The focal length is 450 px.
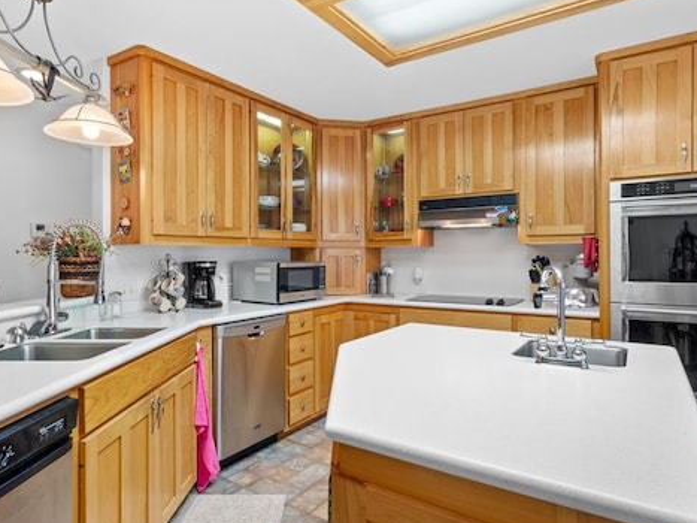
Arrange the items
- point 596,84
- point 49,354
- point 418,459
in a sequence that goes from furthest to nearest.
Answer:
point 596,84
point 49,354
point 418,459

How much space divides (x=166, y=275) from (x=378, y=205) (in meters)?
1.86

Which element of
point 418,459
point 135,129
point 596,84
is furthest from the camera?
point 596,84

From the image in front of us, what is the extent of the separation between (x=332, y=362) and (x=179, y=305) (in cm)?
124

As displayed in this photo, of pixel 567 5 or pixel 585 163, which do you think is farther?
pixel 585 163

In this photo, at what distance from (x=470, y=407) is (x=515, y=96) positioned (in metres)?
2.75

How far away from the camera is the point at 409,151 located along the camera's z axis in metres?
3.66

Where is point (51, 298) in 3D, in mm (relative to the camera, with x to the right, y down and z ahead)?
(-1344, 165, 1952)

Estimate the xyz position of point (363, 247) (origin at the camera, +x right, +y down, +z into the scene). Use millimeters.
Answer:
(122, -121, 3845)

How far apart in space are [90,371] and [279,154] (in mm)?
2382

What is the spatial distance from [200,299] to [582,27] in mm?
2695

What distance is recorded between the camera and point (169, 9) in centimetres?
201

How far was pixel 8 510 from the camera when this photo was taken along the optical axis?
107 cm

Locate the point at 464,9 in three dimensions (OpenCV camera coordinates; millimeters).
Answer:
(559, -1217, 2193)

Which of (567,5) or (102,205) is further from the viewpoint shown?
(102,205)

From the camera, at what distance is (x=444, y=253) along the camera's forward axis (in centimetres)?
385

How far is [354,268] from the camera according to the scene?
3858 mm

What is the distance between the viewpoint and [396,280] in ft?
13.4

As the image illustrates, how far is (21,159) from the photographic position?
3.67m

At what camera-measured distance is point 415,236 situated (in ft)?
11.9

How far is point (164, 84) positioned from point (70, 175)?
2.21 m

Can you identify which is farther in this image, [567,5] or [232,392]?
[232,392]

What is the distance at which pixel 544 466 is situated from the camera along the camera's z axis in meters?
0.79
